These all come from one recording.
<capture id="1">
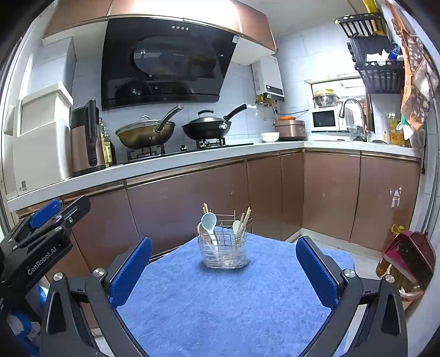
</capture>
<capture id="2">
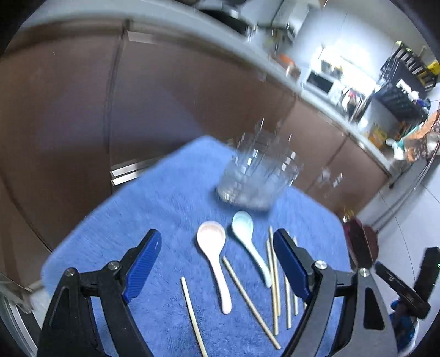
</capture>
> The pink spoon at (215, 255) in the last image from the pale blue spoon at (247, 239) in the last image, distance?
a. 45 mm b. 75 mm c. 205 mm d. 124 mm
b
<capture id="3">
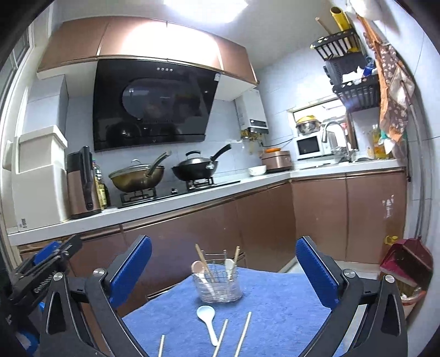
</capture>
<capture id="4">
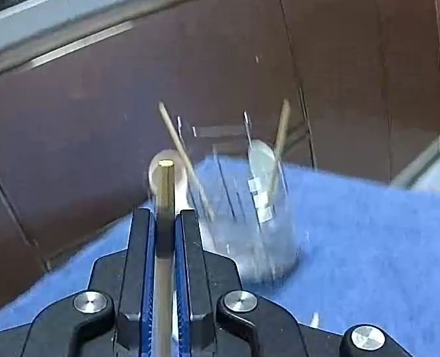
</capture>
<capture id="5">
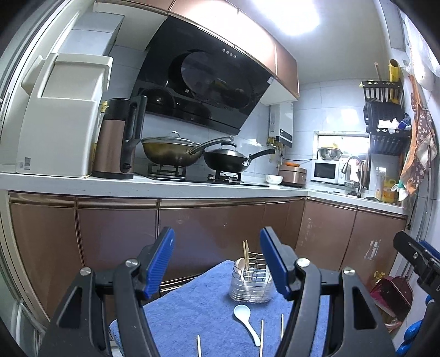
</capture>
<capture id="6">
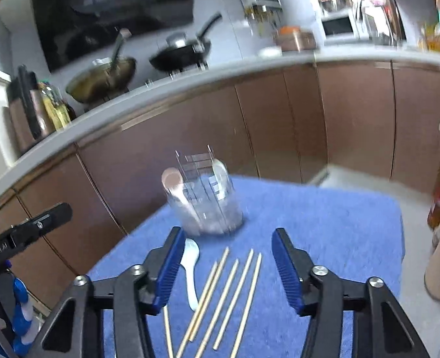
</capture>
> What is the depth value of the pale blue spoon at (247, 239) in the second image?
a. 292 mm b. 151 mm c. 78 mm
a
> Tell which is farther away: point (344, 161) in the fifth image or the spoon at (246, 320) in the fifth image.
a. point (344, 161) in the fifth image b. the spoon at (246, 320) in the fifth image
a
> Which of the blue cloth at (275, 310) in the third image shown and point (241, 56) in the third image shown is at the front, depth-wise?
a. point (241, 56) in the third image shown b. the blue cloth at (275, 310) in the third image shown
b
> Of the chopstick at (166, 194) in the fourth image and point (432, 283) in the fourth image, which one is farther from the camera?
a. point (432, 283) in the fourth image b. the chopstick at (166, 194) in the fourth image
a
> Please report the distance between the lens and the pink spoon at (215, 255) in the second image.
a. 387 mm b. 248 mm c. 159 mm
b
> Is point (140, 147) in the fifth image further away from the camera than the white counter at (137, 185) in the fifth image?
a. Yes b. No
a
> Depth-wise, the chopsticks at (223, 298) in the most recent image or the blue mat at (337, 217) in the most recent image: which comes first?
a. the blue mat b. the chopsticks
b
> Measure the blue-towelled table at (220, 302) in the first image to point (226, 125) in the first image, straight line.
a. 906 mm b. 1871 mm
a
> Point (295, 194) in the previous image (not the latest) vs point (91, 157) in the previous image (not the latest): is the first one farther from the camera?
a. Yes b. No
a
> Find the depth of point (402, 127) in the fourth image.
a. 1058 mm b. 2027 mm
a
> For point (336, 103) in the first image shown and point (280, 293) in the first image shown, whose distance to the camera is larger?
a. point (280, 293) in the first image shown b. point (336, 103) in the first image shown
b
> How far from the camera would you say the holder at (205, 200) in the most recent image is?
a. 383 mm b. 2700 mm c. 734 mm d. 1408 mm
a
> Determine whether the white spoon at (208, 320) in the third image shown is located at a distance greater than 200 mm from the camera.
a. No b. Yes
b
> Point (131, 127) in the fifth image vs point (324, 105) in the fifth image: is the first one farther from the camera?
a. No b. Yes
a
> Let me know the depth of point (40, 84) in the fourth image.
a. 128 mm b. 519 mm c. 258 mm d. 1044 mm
b
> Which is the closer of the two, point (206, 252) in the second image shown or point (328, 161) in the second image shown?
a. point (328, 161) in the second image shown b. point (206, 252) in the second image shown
b
